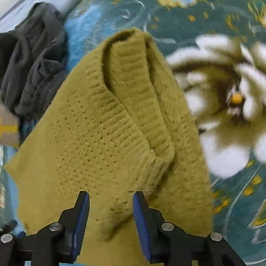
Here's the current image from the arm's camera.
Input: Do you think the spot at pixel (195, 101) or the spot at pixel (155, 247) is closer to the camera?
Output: the spot at pixel (155, 247)
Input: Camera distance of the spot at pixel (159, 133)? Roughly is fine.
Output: 15 cm
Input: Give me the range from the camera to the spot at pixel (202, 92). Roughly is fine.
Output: 16 cm
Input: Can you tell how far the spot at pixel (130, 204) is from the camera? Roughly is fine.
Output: 15 cm
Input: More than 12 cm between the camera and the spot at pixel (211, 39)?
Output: yep
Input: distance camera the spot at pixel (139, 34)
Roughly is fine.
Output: 16 cm
